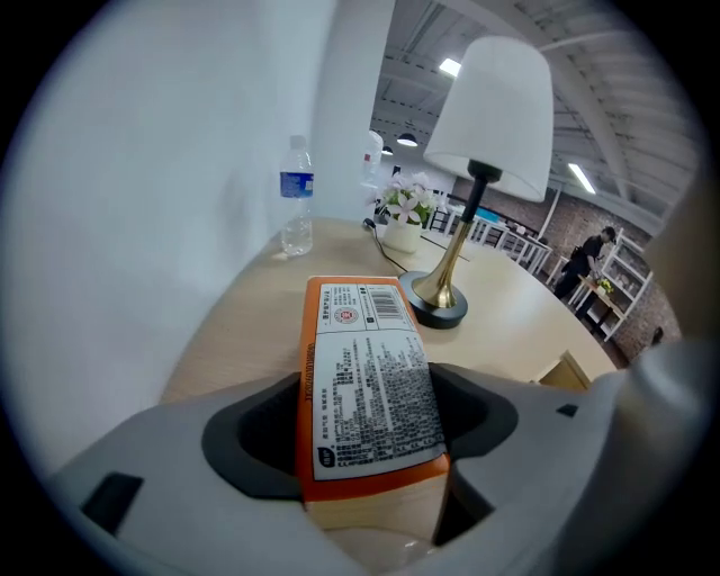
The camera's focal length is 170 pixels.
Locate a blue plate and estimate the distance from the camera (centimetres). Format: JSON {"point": null, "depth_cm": null}
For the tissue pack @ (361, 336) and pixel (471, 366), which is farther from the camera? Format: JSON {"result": "pixel (471, 366)"}
